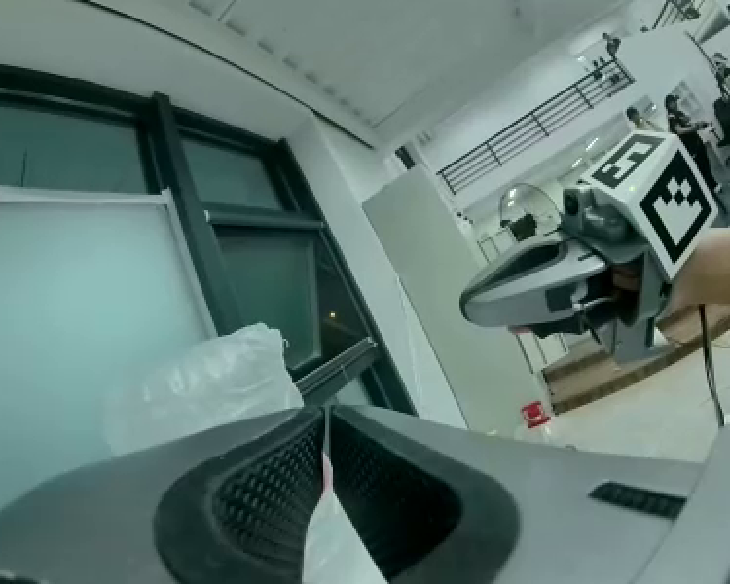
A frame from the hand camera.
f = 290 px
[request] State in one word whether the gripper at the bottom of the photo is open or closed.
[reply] Closed
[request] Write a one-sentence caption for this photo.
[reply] A tilted wrist-camera view shows a gripper in front of dark-framed windows, with a second handheld gripper bearing black-and-white markers at the right.
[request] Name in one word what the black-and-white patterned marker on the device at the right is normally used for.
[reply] Tracking
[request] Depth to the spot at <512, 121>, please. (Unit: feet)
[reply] 18.6 ft
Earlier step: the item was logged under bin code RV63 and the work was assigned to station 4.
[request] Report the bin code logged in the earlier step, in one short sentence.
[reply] The bin code logged was RV63.
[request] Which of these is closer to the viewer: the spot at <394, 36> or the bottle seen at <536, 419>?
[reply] The bottle seen at <536, 419>
